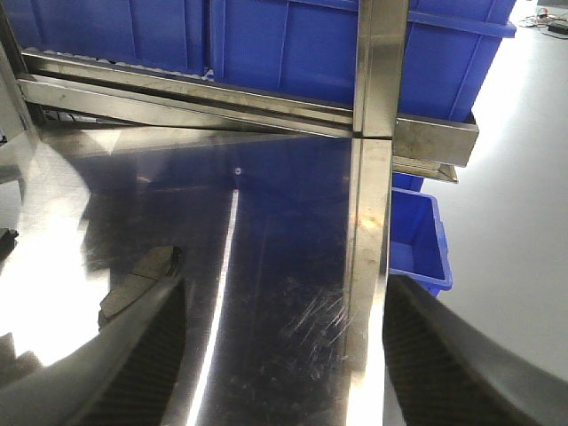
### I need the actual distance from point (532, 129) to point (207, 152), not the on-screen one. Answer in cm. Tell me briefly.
Measured point to point, point (532, 129) and point (207, 152) are 207.6 cm apart.

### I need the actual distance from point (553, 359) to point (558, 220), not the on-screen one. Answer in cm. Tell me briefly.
Measured point to point, point (553, 359) and point (558, 220) are 63.6 cm apart.

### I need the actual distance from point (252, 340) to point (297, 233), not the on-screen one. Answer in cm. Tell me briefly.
Measured point to point, point (252, 340) and point (297, 233) are 14.9 cm apart.

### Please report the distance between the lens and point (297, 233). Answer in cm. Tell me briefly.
The z-distance from the camera to point (297, 233) is 49.8 cm.

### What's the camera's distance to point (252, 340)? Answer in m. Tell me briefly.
Seen from the camera, point (252, 340) lies at a depth of 0.381 m.

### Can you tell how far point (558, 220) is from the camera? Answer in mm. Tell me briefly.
From where the picture was taken, point (558, 220) is about 1658 mm away.

